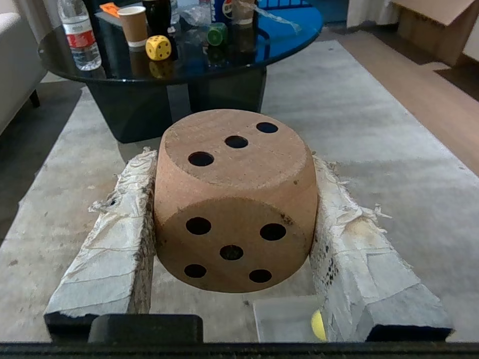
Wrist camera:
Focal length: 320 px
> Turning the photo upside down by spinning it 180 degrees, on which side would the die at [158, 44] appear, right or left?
right
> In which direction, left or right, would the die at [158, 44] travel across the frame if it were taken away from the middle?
left
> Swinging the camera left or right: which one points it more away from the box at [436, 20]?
left
